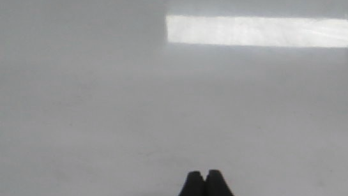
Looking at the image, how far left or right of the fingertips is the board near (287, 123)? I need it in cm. right by 4.2 centimetres
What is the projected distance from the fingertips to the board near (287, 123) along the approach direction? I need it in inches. 2.0 inches
